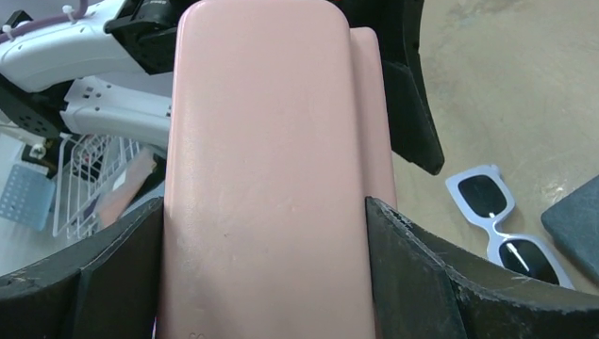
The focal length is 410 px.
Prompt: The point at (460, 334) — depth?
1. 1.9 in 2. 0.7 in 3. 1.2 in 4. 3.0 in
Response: 4. 3.0 in

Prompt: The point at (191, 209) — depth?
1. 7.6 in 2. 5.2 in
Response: 2. 5.2 in

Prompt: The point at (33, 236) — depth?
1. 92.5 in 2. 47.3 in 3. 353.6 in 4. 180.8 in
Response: 1. 92.5 in

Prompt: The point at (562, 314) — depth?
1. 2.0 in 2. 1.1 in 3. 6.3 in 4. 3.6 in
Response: 1. 2.0 in

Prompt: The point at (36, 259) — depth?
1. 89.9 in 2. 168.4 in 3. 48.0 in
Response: 1. 89.9 in

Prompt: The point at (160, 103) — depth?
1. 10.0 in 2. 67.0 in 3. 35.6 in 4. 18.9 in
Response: 4. 18.9 in

